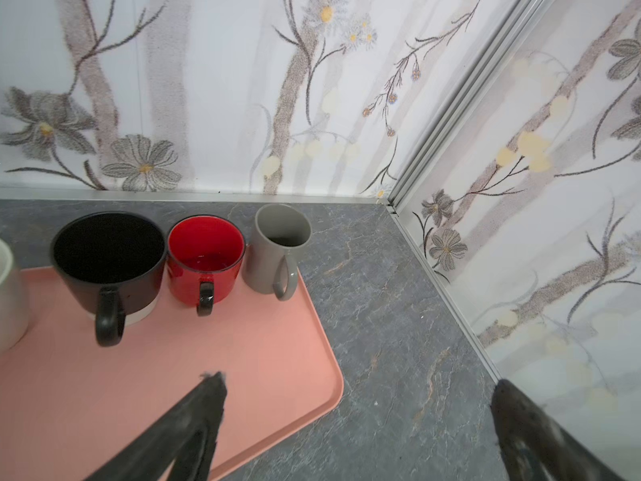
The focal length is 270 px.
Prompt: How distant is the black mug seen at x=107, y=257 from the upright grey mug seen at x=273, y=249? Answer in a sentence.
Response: The Euclidean distance from the upright grey mug seen at x=273, y=249 to the black mug seen at x=107, y=257 measures 17.8 centimeters.

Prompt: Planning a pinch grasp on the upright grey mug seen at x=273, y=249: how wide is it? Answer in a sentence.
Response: A gripper closing on the upright grey mug seen at x=273, y=249 needs an opening of about 7.1 centimeters.

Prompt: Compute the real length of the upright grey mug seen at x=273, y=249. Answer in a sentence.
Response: Judging from the image, the upright grey mug seen at x=273, y=249 is about 13.2 centimeters long.

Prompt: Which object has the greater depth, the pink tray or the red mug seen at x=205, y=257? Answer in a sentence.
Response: Looking at the pink tray and the red mug seen at x=205, y=257, the one further back is the red mug.

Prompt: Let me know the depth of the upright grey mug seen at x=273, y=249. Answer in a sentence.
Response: The estimated depth of the upright grey mug seen at x=273, y=249 from the camera is 35.1 centimeters.

